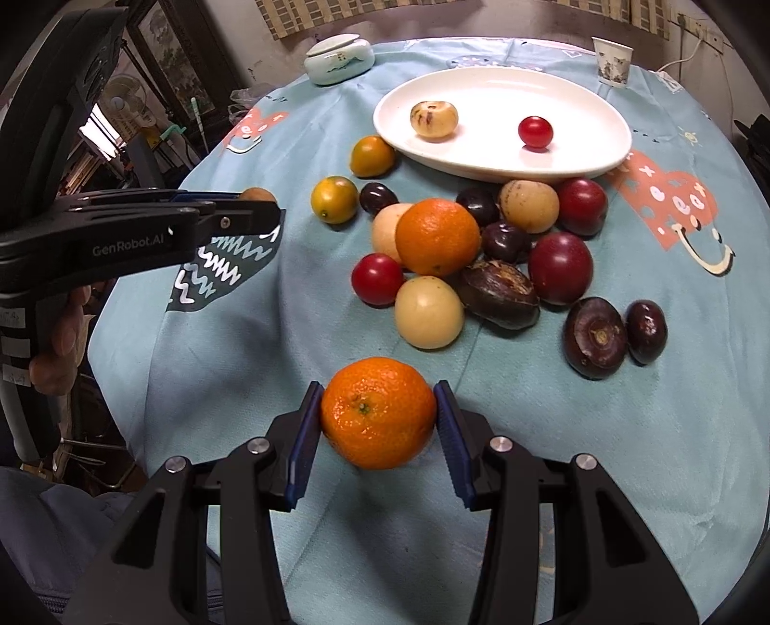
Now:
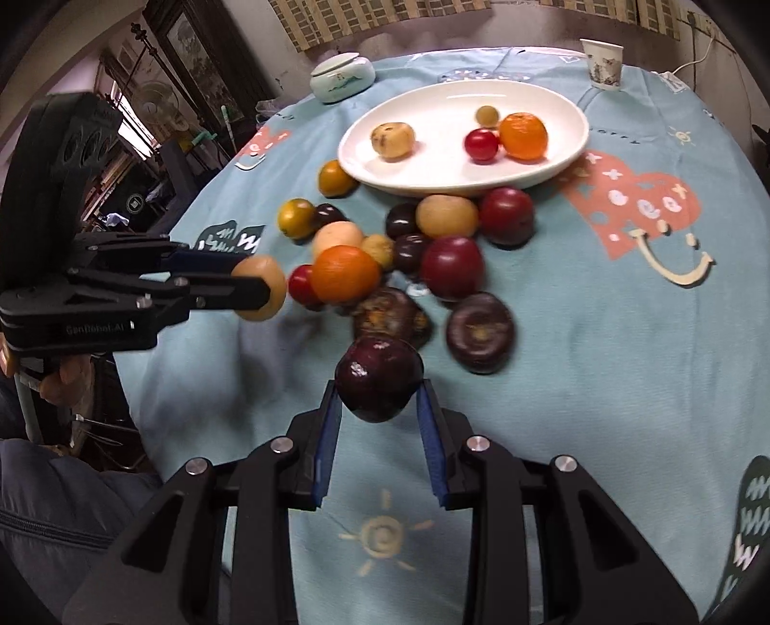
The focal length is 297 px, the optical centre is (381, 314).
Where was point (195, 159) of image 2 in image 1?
[161, 157]
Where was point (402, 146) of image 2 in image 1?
[448, 126]
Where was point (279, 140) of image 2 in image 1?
[274, 122]
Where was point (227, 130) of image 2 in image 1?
[196, 123]
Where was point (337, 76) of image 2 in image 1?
[338, 56]
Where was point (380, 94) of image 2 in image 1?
[386, 76]
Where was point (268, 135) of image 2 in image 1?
[260, 117]
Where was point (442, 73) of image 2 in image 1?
[451, 59]
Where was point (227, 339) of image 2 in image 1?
[261, 350]
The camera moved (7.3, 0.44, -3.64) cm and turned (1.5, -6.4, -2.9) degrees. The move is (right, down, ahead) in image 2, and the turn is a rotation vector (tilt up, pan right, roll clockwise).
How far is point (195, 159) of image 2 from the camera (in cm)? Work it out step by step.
Same point in image 1: (161, 157)
Lens distortion: too large to triangulate
Depth by eye ≈ 238.1 cm
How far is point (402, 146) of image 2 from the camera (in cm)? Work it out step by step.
Same point in image 1: (448, 126)
Lens distortion: too large to triangulate
Depth by eye ≈ 25.2 cm
